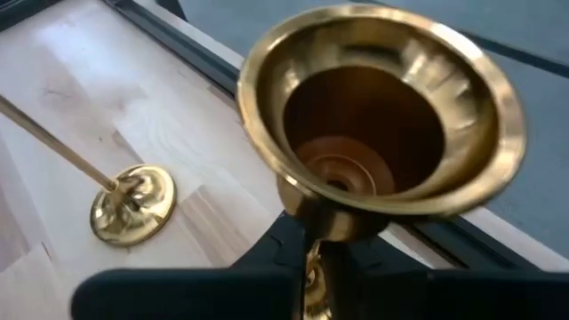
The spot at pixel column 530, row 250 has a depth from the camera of 0.17 meters.
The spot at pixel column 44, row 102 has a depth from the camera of 0.32 meters.
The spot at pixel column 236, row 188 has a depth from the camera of 0.23 meters.
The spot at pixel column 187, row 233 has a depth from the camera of 0.21 meters.
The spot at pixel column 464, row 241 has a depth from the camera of 0.17 meters.
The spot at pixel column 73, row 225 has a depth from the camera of 0.23 meters.
